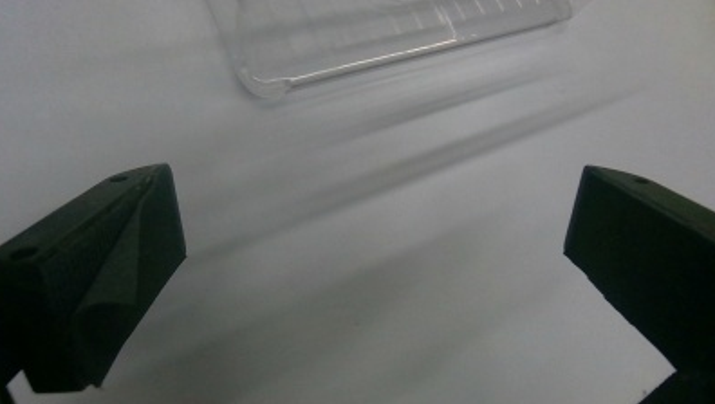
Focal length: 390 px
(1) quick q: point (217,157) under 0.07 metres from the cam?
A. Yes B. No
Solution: B
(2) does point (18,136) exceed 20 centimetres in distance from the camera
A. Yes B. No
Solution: B
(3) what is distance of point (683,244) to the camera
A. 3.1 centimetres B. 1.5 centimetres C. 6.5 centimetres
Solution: C
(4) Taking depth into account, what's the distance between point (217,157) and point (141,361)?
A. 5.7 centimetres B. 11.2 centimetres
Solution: A
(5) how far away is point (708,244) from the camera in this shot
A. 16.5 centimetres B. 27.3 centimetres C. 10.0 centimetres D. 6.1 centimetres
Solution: D
